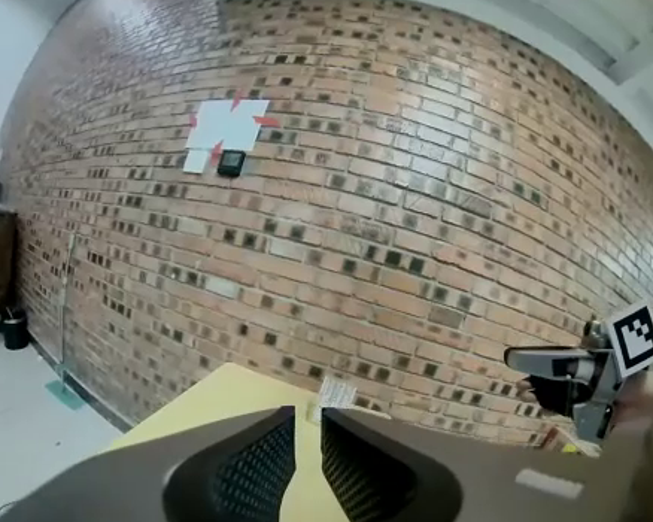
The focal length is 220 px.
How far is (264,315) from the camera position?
0.701 meters

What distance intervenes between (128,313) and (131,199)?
0.508m

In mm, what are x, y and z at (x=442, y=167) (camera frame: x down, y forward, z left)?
(-303, 677, -365)

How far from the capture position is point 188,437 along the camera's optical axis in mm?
55

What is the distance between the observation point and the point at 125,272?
2.500ft

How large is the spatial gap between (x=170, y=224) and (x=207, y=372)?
0.588 meters

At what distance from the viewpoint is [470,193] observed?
0.666m

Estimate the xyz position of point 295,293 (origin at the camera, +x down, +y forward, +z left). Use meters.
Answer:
(0.100, 0.696, 0.096)

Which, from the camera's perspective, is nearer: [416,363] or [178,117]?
[416,363]

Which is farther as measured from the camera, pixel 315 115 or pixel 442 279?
pixel 315 115

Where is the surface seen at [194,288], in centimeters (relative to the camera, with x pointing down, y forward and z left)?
(8.7, 72.7, 47.6)

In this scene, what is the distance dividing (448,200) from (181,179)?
928 mm

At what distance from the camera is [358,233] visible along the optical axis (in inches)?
27.11

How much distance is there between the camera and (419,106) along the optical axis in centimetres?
69.2

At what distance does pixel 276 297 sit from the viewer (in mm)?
701

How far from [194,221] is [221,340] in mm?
445

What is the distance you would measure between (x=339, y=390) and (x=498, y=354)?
566mm

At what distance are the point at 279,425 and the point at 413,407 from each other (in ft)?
2.552

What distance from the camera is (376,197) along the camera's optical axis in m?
0.689

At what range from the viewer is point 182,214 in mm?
744
